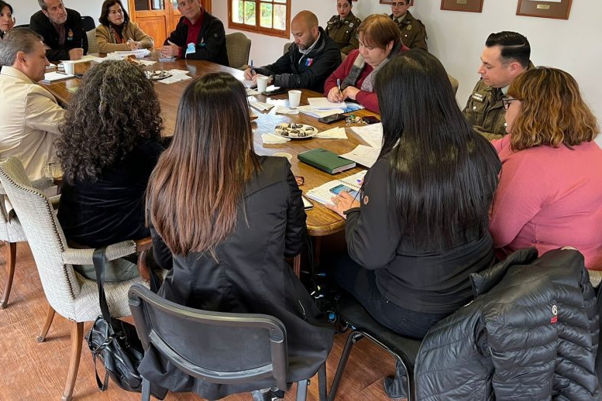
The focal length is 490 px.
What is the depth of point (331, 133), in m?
2.307
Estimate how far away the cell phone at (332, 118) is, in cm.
253.1
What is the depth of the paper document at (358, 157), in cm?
204.3
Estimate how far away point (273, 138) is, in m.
2.238
